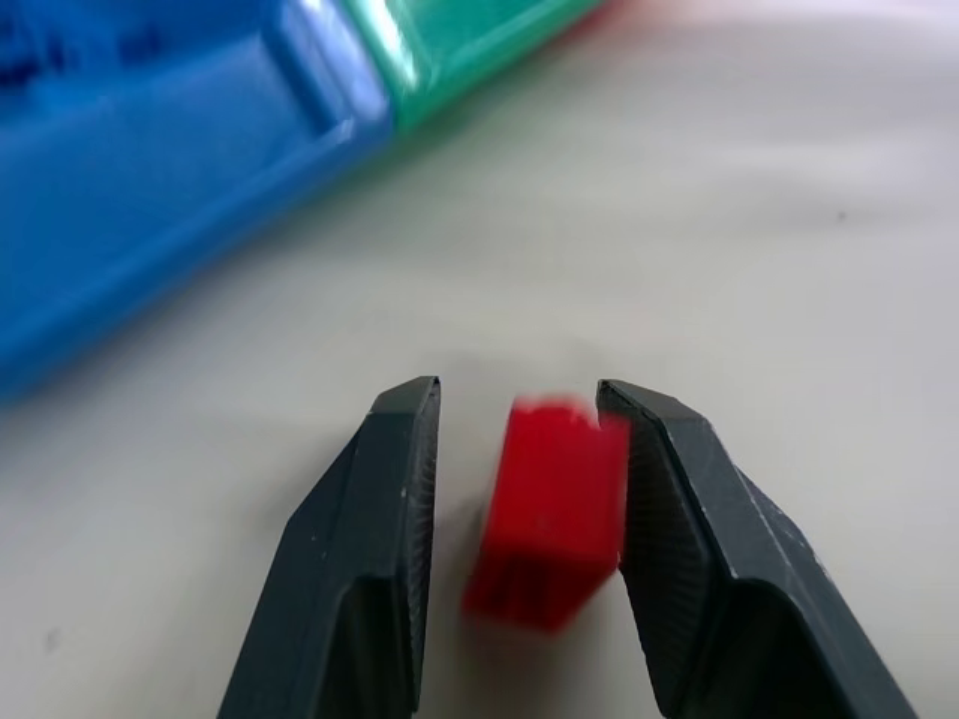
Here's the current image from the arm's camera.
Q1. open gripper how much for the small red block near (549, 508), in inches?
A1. My estimate is 0.6 in.

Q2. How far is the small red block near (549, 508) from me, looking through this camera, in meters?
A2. It's 0.070 m away.

